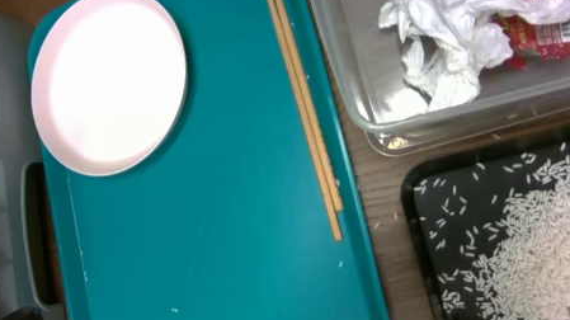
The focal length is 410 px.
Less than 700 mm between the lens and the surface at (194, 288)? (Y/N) Y
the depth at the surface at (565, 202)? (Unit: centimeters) about 30.5 cm
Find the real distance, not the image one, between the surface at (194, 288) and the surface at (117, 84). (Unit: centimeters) about 21.8 cm
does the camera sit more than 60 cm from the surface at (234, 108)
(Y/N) N
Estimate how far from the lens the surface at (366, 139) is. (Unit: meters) about 0.346 m
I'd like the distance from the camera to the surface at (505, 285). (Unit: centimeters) about 30.8 cm
